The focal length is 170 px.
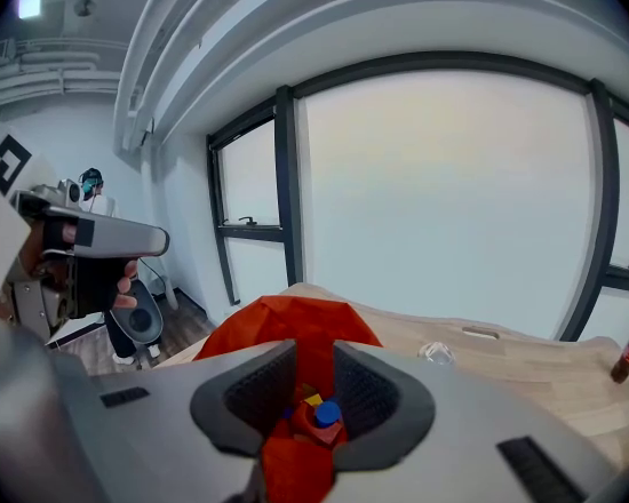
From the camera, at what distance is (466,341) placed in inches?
13.54

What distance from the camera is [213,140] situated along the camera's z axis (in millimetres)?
1283

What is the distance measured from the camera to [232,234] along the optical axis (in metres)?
1.416

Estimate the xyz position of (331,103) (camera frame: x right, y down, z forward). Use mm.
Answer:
(89, -797, 766)

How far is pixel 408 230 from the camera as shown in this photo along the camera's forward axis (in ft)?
2.429

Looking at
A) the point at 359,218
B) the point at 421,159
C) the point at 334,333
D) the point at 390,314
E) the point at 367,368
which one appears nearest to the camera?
the point at 367,368

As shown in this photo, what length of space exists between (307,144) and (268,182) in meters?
0.363

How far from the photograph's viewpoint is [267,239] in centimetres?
118.0

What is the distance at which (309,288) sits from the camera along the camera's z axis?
704 millimetres

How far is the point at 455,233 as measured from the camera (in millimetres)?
629

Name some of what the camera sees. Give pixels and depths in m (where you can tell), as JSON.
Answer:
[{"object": "container", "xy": [289, 327], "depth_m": 0.184}, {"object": "blue knob", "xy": [328, 413]}]

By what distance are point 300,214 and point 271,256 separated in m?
0.401

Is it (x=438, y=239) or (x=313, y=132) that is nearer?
(x=438, y=239)

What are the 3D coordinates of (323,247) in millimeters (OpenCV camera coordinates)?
(52, -24, 1032)

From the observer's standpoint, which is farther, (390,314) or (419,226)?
(419,226)

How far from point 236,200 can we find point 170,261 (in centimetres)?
157.8

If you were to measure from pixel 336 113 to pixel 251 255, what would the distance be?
1168 mm

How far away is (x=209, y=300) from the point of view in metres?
1.592
